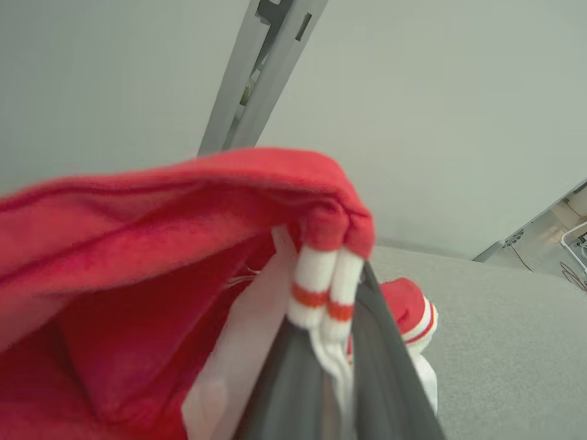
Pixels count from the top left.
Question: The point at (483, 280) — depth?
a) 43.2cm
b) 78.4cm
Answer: a

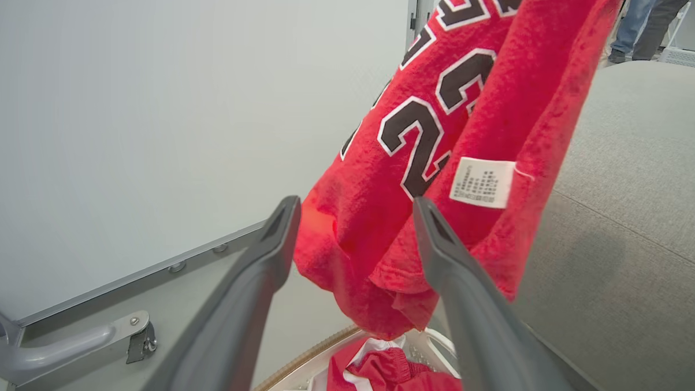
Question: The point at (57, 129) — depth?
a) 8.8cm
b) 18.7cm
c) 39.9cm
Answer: c

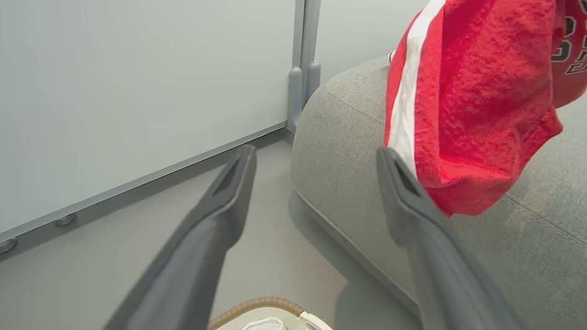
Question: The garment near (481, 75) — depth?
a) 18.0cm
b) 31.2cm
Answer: a

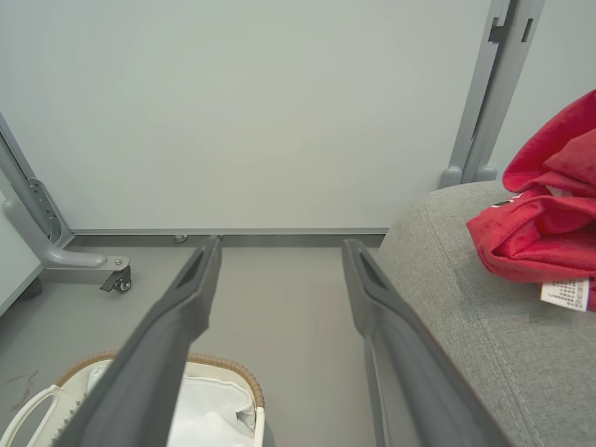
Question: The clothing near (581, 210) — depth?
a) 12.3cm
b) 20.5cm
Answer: b

